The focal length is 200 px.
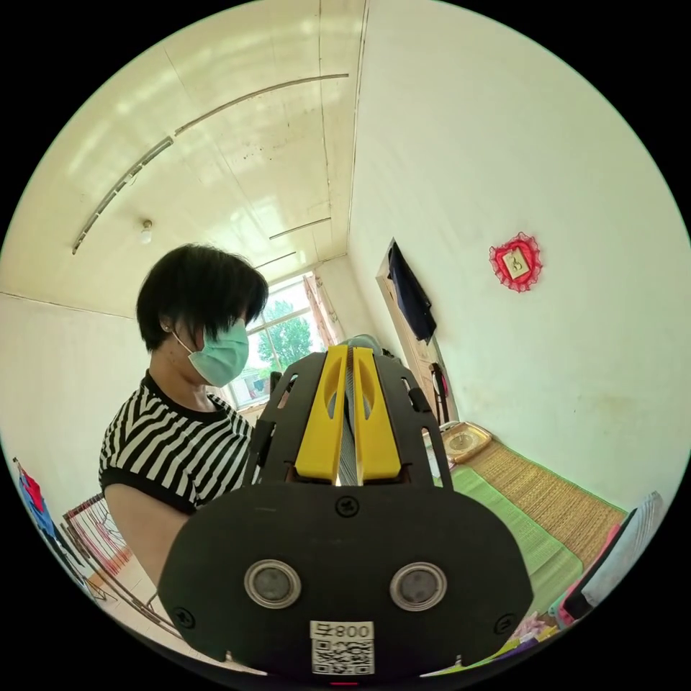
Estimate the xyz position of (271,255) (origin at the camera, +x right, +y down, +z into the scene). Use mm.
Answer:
(-1355, -1653, 3180)

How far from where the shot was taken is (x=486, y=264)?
836 millimetres

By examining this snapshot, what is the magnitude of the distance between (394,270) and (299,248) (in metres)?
2.225

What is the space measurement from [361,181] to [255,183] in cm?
113.3

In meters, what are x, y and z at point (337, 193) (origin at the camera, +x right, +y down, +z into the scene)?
(-0.136, -2.011, 2.146)

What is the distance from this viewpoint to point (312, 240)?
3.138 meters

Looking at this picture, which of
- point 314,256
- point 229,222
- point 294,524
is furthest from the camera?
point 314,256

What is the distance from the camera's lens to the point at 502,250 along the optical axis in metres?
0.700

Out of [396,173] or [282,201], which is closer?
[396,173]

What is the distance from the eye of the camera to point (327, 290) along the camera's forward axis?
153.44 inches

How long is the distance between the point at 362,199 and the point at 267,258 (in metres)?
2.038

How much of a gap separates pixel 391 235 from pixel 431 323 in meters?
0.925

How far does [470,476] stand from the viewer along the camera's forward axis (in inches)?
41.17

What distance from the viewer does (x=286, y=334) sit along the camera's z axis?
410.2cm

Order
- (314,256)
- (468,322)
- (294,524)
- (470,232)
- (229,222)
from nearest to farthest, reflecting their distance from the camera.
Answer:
1. (294,524)
2. (470,232)
3. (468,322)
4. (229,222)
5. (314,256)

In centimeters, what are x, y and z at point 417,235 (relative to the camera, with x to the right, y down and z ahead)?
(52.0, -86.1, 133.3)

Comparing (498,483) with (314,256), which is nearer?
(498,483)

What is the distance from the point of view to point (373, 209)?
1838 mm

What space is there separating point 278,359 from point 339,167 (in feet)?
11.535

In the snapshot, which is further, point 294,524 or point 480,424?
point 480,424

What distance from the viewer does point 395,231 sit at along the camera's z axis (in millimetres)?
1624

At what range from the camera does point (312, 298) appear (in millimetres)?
3969

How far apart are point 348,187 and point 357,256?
125.8 centimetres
